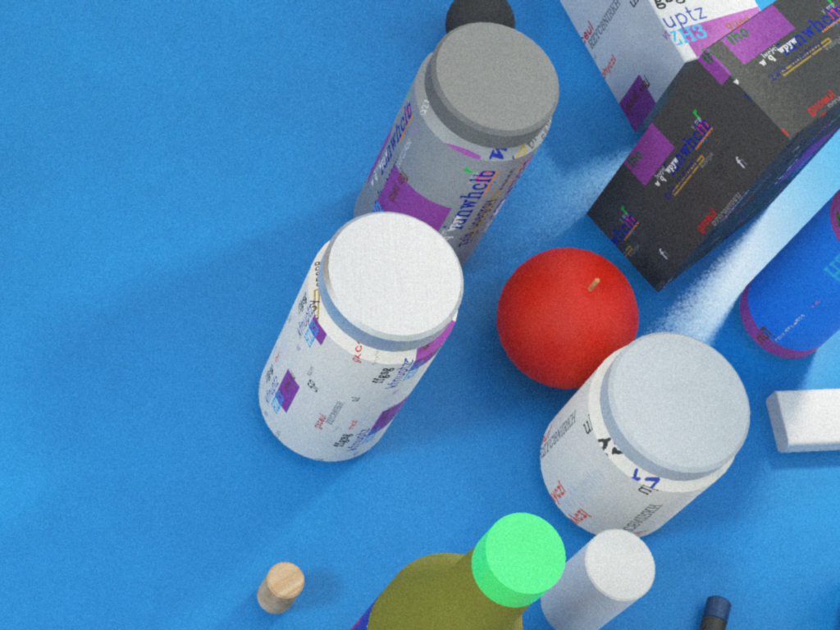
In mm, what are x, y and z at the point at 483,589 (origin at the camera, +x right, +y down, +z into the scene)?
(23, 99, 613)

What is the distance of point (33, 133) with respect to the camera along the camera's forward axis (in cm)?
89.1

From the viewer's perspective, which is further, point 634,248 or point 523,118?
point 634,248

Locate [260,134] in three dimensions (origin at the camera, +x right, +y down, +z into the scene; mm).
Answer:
(-87, -98, 928)

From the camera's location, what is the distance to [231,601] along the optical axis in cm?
81.0

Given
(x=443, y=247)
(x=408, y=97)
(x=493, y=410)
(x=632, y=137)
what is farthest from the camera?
(x=632, y=137)

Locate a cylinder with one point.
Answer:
(280,587)

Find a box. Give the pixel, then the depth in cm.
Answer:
(727, 139), 84.2 cm

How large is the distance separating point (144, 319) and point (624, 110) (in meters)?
0.32

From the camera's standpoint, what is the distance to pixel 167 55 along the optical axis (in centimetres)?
93.4

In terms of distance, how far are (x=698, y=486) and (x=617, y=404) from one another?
0.193 feet

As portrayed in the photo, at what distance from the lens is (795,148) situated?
0.85m

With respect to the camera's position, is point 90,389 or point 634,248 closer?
point 90,389

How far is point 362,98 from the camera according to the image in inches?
37.64

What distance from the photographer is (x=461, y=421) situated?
0.89 meters

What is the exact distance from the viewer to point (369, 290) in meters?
0.73

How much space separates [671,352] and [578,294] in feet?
0.20

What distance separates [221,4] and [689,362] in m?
0.34

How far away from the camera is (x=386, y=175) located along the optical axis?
853mm
